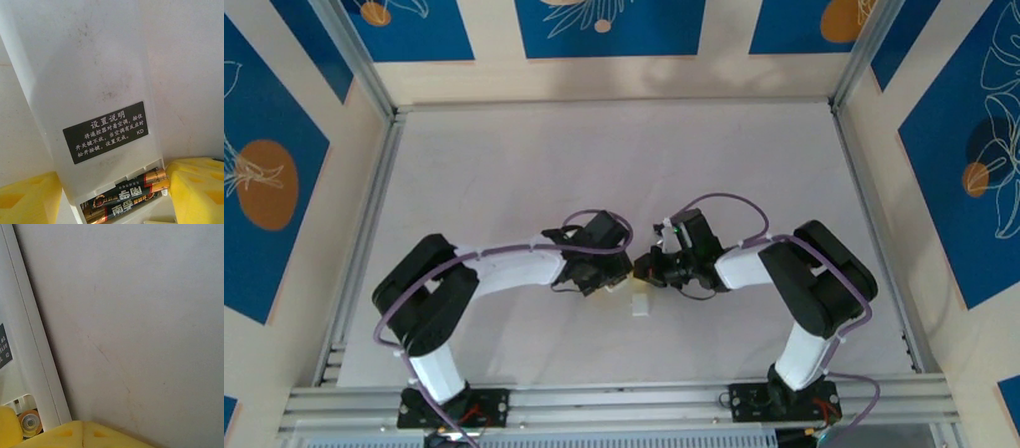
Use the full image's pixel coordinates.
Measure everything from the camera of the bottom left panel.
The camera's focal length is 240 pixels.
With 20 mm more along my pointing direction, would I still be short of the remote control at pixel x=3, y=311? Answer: yes
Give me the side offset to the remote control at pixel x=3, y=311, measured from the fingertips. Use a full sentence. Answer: Measured left/right from the fingertips, the remote control at pixel x=3, y=311 sits 3.5 cm to the left.
